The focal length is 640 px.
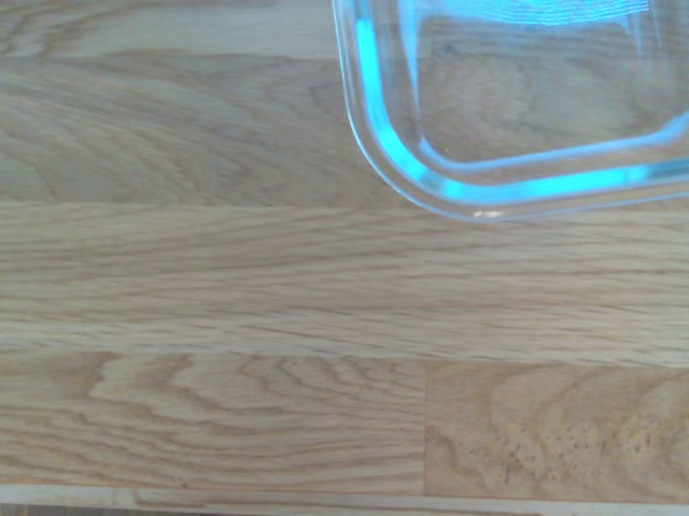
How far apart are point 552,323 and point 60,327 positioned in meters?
0.163

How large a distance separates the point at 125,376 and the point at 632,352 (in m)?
0.166

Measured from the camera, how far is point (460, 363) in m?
0.212

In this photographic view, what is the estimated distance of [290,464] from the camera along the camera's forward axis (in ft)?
0.696

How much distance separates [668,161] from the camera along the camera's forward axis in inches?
8.28

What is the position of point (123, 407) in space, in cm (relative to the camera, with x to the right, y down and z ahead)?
(-7.6, 4.9, 21.6)

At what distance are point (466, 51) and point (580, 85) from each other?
0.128ft

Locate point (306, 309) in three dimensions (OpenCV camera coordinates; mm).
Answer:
(-16, 16, 215)

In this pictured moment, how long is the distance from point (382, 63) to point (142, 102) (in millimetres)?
83

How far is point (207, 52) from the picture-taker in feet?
0.727

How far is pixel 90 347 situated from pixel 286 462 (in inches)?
2.99

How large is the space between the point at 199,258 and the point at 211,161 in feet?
0.109

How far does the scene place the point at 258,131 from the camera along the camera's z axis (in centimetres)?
21.9

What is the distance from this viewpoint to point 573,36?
215mm

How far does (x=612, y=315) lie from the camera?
0.689 feet

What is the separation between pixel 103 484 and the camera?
21.5 cm

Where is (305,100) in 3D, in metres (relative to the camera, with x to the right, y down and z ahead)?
(-0.016, -0.055, 0.219)

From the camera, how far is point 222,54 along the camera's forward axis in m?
0.221
